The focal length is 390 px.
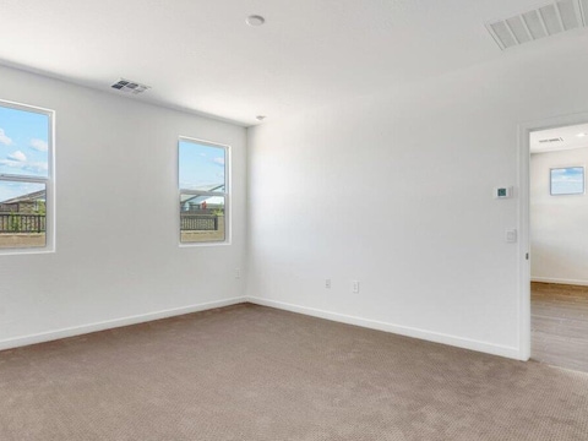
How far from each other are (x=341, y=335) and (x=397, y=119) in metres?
2.39

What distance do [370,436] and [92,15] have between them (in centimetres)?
324

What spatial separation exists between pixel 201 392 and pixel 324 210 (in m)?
2.78

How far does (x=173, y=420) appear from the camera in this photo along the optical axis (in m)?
2.33

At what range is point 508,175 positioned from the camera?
11.5 feet

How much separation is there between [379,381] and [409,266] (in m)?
1.54

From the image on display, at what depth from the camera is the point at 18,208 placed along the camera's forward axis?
12.2 feet

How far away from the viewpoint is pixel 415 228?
4120 mm

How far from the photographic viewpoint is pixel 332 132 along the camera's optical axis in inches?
190

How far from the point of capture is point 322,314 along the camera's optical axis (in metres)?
4.92

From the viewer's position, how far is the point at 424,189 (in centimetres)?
407

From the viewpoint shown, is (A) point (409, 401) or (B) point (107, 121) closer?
(A) point (409, 401)

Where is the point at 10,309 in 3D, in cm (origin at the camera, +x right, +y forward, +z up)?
(-265, 358, -83)

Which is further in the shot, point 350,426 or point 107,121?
point 107,121

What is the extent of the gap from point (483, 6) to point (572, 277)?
6.69 meters

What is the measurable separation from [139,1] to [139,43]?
61cm

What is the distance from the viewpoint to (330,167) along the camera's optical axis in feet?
16.0

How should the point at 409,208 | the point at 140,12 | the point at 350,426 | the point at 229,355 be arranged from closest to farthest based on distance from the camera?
1. the point at 350,426
2. the point at 140,12
3. the point at 229,355
4. the point at 409,208

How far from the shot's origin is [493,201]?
142 inches

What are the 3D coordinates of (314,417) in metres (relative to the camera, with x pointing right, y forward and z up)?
(0.12, 2.39, -1.20)

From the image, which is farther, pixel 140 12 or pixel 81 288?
pixel 81 288

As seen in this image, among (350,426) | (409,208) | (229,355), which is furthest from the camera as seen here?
(409,208)

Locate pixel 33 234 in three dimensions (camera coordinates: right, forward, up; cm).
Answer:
(-258, 381, -14)
